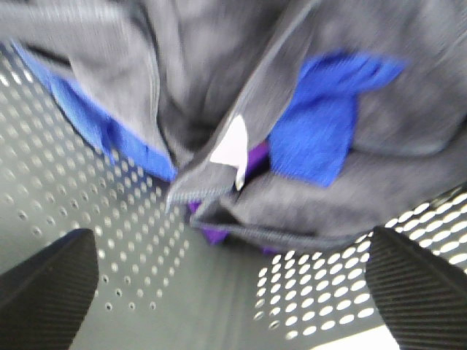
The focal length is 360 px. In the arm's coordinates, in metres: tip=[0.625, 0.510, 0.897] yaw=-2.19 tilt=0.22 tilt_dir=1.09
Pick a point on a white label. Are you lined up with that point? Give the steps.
White label: pixel (232, 142)
Spot straight below the gripper: (267, 147)
Gap right in the image ~ -0.011 m
Gap up in the image ~ 0.019 m
Image right, in the arm's axes = (cos(yaw), sin(yaw)) = (cos(-2.19), sin(-2.19)) = (-0.580, -0.814)
Image up, in the arm's axes = (-sin(yaw), cos(yaw)) = (0.814, -0.580)
Move = gap right * image right + gap up * image up = -0.011 * (-0.580, -0.814) + 0.019 * (0.814, -0.580) = (0.022, -0.002) m
Target = tip + move = (0.625, 0.510) + (0.022, -0.002) = (0.647, 0.508) m
Distance to move = sqrt(0.022**2 + (-0.002)**2) = 0.022 m
Lined up (within 0.02 m)? 0.022 >= 0.02, so no
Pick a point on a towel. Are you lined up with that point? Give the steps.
Towel: pixel (211, 57)
Spot straight below the gripper: (267, 147)
Gap right in the image ~ -0.033 m
Gap up in the image ~ 0.051 m
Image right, in the arm's axes = (cos(yaw), sin(yaw)) = (cos(-2.19), sin(-2.19)) = (-0.580, -0.814)
Image up, in the arm's axes = (-sin(yaw), cos(yaw)) = (0.814, -0.580)
Move = gap right * image right + gap up * image up = -0.033 * (-0.580, -0.814) + 0.051 * (0.814, -0.580) = (0.061, -0.003) m
Target = tip + move = (0.625, 0.510) + (0.061, -0.003) = (0.686, 0.507) m
Distance to move = sqrt(0.061**2 + (-0.003)**2) = 0.061 m
Lined up (within 0.02 m)? 0.061 >= 0.02, so no
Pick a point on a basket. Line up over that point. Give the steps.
Basket: pixel (58, 167)
Spot straight below the gripper: (267, 147)
Gap right in the image ~ -0.114 m
Gap up in the image ~ -0.010 m
Image right, in the arm's axes = (cos(yaw), sin(yaw)) = (cos(-2.19), sin(-2.19)) = (-0.580, -0.814)
Image up, in the arm's axes = (-sin(yaw), cos(yaw)) = (0.814, -0.580)
Move = gap right * image right + gap up * image up = -0.114 * (-0.580, -0.814) + (-0.010) * (0.814, -0.580) = (0.058, 0.099) m
Target = tip + move = (0.625, 0.510) + (0.058, 0.099) = (0.683, 0.609) m
Distance to move = sqrt(0.058**2 + 0.099**2) = 0.115 m
Lined up before the move (within 0.02 m)? 0.115 >= 0.02, so no
